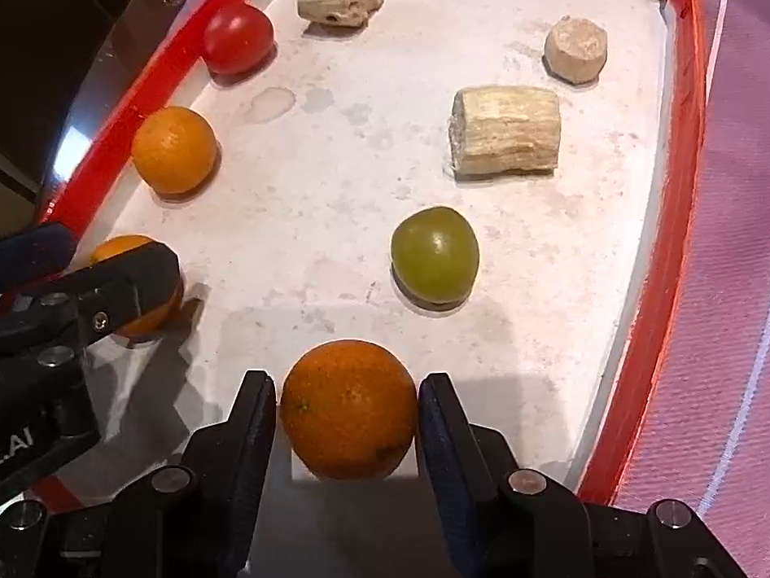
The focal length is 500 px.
1. width of the green round fruit located at (433, 247) more than 1 centimeter?
yes
2. relative to the green round fruit located at (433, 247), is the glossy tomato located at (238, 33) down or up in the photo
up
3. Which direction, right or left, gets the glossy tomato located at (238, 33) over to the green round fruit located at (433, 247)?
right
